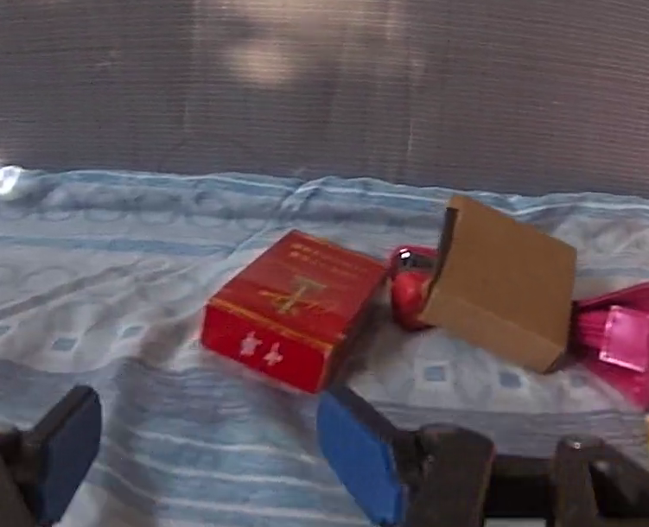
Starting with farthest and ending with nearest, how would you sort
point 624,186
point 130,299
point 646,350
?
1. point 624,186
2. point 130,299
3. point 646,350

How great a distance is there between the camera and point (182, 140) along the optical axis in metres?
0.402

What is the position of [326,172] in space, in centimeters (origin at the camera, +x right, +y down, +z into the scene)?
(0.2, -5.9, 41.6)

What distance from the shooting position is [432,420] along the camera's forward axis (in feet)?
0.798

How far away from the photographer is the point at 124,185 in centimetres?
38.9

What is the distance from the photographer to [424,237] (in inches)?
15.01

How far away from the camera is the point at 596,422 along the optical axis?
244 millimetres

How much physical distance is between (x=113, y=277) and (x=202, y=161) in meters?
0.118

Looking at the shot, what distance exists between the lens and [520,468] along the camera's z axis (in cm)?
9.3

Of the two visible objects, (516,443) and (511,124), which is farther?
(511,124)

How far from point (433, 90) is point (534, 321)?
18.2cm

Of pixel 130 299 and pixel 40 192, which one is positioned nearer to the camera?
pixel 130 299

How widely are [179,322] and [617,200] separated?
0.979ft

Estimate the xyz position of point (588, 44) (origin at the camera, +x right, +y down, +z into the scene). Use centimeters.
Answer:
(17.4, -13.7, 37.2)

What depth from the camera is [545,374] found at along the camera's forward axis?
0.892 feet

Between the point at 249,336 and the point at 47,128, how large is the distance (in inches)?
9.46

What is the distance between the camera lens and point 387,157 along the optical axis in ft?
1.347

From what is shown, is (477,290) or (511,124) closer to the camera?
(477,290)

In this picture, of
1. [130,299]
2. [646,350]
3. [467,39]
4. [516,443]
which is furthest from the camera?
[467,39]

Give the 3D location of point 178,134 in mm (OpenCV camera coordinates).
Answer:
(-93, -83, 400)

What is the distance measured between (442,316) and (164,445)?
0.128 metres

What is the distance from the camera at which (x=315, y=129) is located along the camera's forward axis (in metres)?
0.401

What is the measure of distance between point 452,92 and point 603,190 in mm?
132
